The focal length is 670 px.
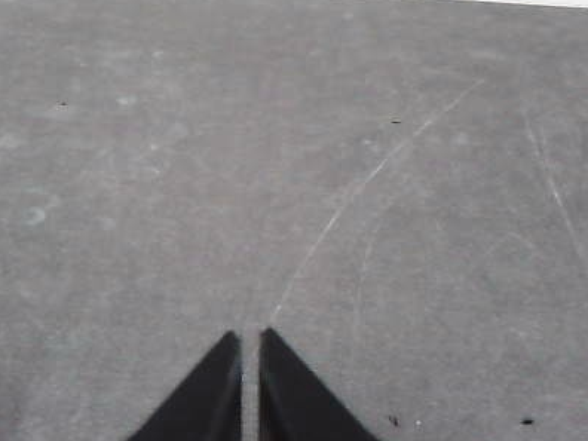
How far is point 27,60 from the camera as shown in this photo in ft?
1.582

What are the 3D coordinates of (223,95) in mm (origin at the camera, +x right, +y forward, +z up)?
(-51, 476, 90)

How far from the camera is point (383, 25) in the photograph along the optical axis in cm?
63.8

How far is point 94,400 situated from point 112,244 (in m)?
0.094

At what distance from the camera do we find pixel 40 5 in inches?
22.64

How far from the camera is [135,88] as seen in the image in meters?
0.468

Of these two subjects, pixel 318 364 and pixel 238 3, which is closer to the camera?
pixel 318 364

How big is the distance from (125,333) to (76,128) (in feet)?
0.595

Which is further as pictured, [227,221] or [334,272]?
[227,221]

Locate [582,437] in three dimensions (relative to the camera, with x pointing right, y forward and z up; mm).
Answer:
(111, 272, -83)

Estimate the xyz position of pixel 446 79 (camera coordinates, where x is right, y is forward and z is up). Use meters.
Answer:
(0.123, 0.548, 0.115)

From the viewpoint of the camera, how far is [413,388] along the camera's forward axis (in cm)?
27.9

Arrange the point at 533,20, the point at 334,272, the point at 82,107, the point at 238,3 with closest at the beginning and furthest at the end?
1. the point at 334,272
2. the point at 82,107
3. the point at 238,3
4. the point at 533,20

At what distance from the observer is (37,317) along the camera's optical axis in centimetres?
28.0

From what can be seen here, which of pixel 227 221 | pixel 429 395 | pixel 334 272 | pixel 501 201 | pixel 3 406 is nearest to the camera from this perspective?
pixel 3 406

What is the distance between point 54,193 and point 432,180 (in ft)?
0.733

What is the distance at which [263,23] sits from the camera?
0.609 meters

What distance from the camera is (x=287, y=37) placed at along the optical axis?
58.4 centimetres

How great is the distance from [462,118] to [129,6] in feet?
1.045

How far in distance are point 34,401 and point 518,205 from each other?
0.943ft

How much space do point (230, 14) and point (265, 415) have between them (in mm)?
562

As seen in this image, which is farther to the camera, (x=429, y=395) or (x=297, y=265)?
(x=297, y=265)

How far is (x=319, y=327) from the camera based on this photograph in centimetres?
29.9
